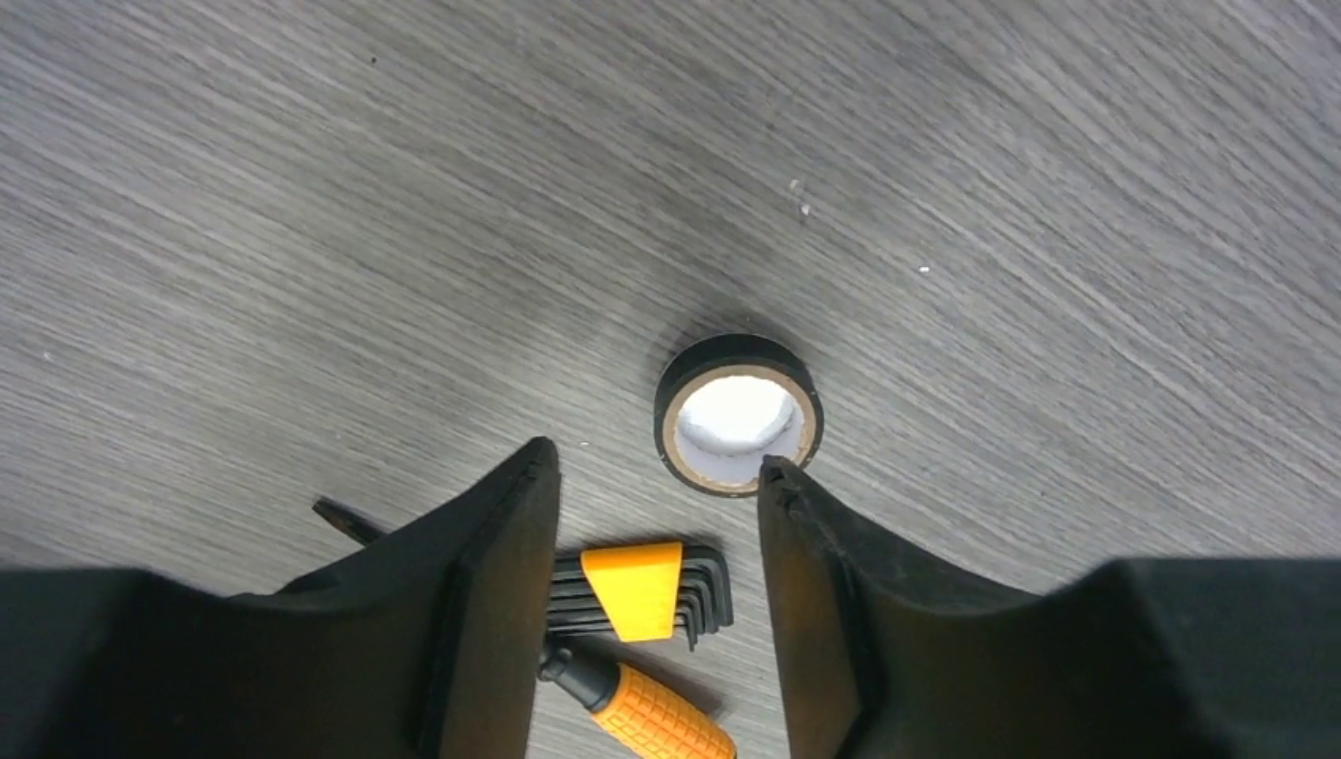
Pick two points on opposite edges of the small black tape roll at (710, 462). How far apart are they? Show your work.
Physical size ~ 4.1 cm
Edge pixels: (660, 455), (806, 372)
Apparent size = sqrt((806 - 660)**2 + (455 - 372)**2) = 168 px
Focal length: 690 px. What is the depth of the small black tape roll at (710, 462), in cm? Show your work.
Depth = focal length * physical size / apparent size = 690 * 4.1 / 168 = 16.8 cm
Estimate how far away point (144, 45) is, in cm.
13.3
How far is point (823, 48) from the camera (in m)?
0.136
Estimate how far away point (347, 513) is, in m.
0.194
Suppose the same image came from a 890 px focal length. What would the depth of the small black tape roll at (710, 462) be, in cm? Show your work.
Depth = focal length * physical size / apparent size = 890 * 4.1 / 168 = 21.7 cm
